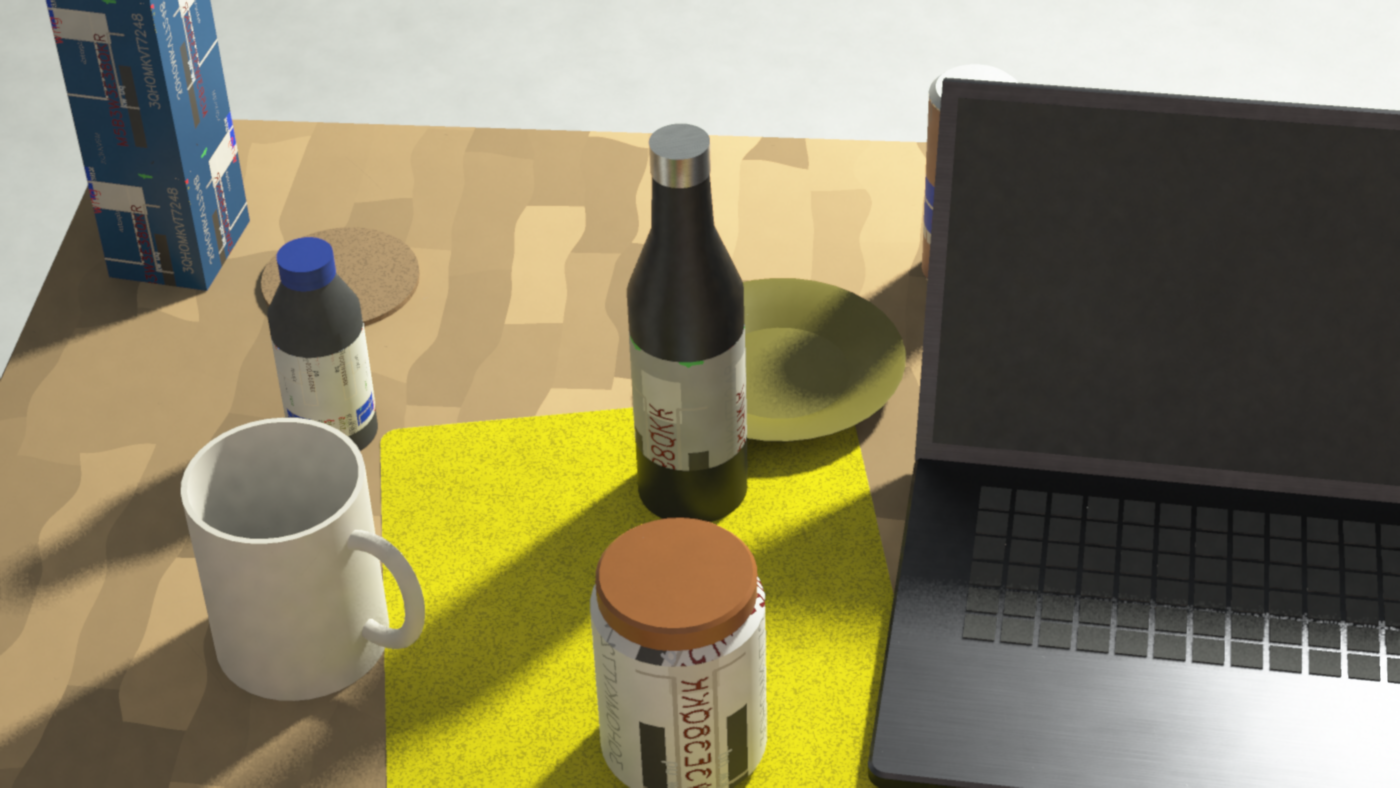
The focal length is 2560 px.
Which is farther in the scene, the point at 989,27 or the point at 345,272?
the point at 989,27

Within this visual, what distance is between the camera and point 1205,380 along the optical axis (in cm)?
135.4

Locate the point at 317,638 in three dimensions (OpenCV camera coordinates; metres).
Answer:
(-0.189, 0.121, 1.263)

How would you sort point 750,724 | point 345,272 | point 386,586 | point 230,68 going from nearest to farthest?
point 750,724 < point 386,586 < point 345,272 < point 230,68

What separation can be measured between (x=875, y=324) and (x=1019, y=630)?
249mm

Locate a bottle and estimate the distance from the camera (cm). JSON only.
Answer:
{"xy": [321, 343], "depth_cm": 136.6}

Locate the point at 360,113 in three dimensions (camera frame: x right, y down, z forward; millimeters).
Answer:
(-361, -298, 2722)

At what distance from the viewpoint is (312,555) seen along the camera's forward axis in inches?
48.33

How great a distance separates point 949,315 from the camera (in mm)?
1366

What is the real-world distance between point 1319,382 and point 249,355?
1.986 ft

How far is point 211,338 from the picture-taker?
4.931 feet

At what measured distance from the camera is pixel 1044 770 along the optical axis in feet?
4.02

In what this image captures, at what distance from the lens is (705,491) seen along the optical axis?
1360mm

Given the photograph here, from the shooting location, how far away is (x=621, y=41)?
281.2 cm

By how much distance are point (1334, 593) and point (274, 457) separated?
543 mm

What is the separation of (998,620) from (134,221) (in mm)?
572

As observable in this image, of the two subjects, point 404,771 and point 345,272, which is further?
point 345,272

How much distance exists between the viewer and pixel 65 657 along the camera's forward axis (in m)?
1.31
